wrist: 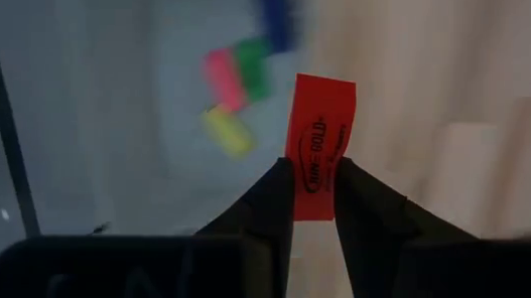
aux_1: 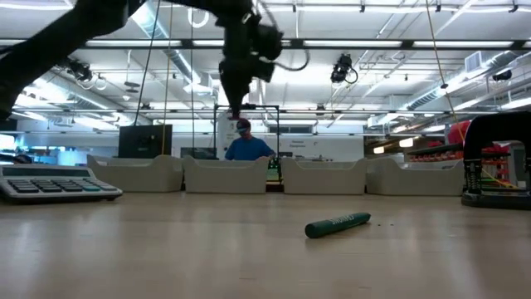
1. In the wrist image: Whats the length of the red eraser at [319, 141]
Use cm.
4 cm.
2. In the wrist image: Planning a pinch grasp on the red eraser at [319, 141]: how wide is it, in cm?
2 cm.
